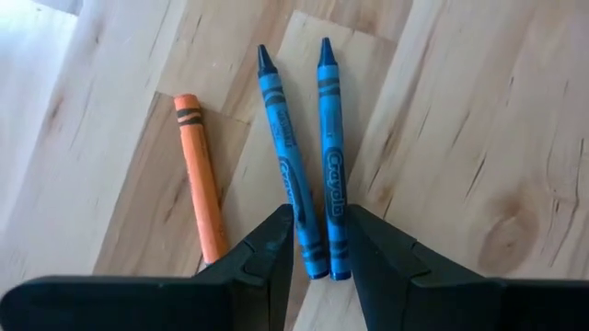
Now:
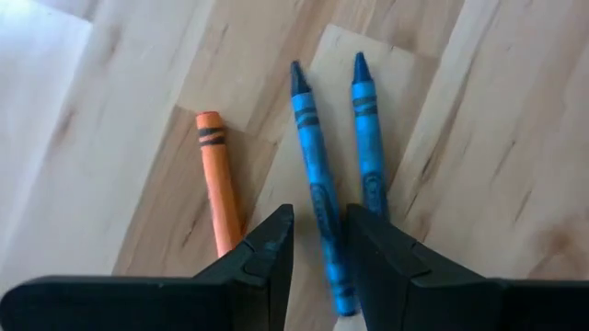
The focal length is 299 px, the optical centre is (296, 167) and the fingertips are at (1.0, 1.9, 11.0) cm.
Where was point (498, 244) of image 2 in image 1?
[455, 211]
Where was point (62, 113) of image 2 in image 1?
[51, 102]
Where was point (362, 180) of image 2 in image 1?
[325, 155]
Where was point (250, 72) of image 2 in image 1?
[224, 57]
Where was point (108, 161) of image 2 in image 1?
[94, 145]
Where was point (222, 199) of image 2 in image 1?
[200, 176]
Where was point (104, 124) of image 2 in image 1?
[91, 110]
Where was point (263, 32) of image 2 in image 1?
[235, 20]
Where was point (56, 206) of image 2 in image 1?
[47, 191]
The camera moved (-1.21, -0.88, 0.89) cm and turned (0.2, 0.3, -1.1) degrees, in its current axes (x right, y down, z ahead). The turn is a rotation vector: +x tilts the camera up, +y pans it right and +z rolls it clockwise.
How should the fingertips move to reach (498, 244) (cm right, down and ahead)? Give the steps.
In image 1: (455, 211)
Lens distortion: small
Without the rotation = (455, 211) rotated by (-0.2, -0.3, 1.1) degrees = (452, 215)
Parallax in x = 452 − 498 = -46 px
Pixels from centre = 452 − 296 = 156 px
Depth = (focal length × move right − pixels from centre × move ahead) / parallax = (299 × (-1.21) − 156 × 0.89) / (-46) = (-361.79 − 138.84) / (-46) = -500.63 / (-46) = 10.9 cm
Right of the camera = (x − centre x) × depth / focal length = (498 − 296) × 10.9 / 299 = 7.4 cm
Down from the camera = (y − centre y) × depth / focal length = (244 − 167) × 10.9 / 299 = 2.8 cm
Offset = (right, down, depth) − fingertips = (7.4, 2.8, 10.9) − (1.0, 1.9, 11.0) = (6.4, 0.9, -0.1) cm
If I closed now, would that point be between the fingertips? no
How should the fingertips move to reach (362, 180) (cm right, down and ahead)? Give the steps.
In image 1: (325, 155)
Lens distortion: small
Without the rotation = (325, 155) rotated by (-0.2, -0.3, 1.1) degrees = (324, 157)
Parallax in x = 324 − 362 = -38 px
Pixels from centre = 324 − 296 = 28 px
Depth = (focal length × move right − pixels from centre × move ahead) / parallax = (299 × (-1.21) − 28 × 0.89) / (-38) = (-361.79 − 24.92) / (-38) = -386.71 / (-38) = 10.2 cm
Right of the camera = (x − centre x) × depth / focal length = (362 − 296) × 10.2 / 299 = 2.3 cm
Down from the camera = (y − centre y) × depth / focal length = (180 − 167) × 10.2 / 299 = 0.4 cm
Offset = (right, down, depth) − fingertips = (2.3, 0.4, 10.2) − (1.0, 1.9, 11.0) = (1.3, -1.5, -0.8) cm
If I closed now, would that point be between the fingertips? maybe
